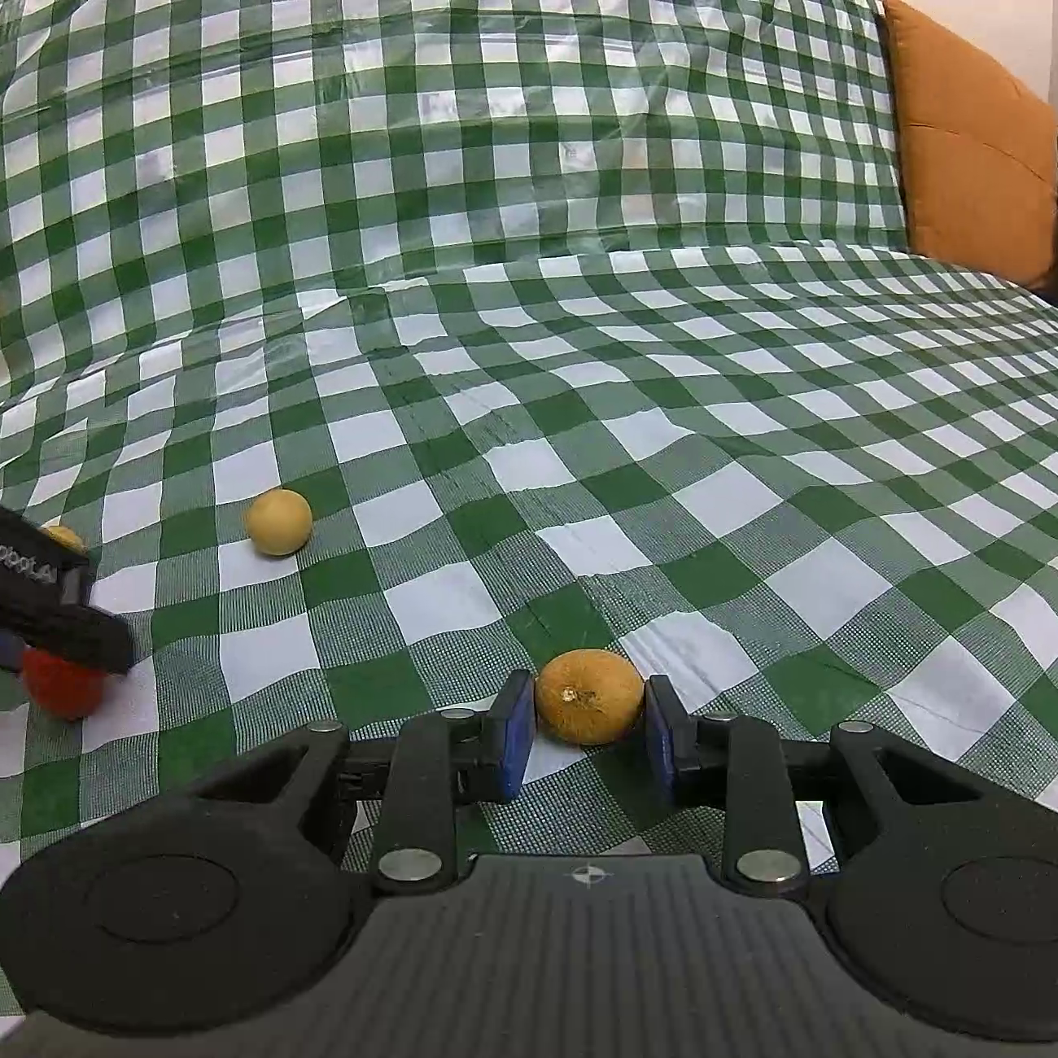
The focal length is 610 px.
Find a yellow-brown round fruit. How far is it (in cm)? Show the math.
Position in the image: (588, 692)
Opposite edges: (589, 649), (589, 745)
Size in pixels = 745 - 649 = 96 px
True size ~ 2.2 cm
Distance from the camera = focal length * true size / size in pixels = 610 * 2.2 / 96 = 14.0 cm
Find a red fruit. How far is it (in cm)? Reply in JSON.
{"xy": [82, 696], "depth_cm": 13.4}
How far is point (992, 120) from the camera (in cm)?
55.9
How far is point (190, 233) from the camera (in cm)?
34.7
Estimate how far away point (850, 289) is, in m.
0.500
